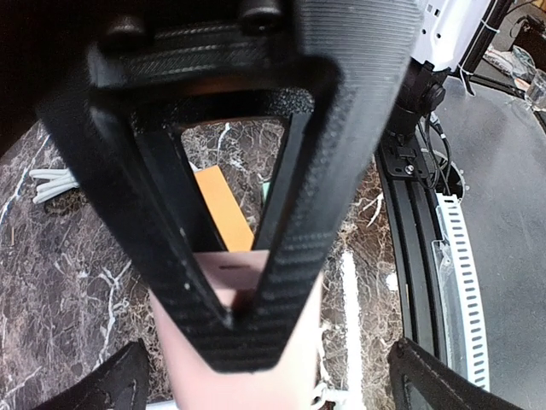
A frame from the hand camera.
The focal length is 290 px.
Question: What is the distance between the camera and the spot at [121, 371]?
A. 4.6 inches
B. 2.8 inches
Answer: B

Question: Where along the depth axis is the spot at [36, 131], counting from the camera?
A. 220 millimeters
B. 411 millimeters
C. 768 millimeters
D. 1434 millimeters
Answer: B

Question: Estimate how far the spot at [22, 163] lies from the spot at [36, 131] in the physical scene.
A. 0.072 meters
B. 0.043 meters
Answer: A

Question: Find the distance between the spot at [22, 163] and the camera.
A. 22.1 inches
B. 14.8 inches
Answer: B

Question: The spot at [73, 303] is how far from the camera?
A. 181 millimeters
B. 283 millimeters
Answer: B

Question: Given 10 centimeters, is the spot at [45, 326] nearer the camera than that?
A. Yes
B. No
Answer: B

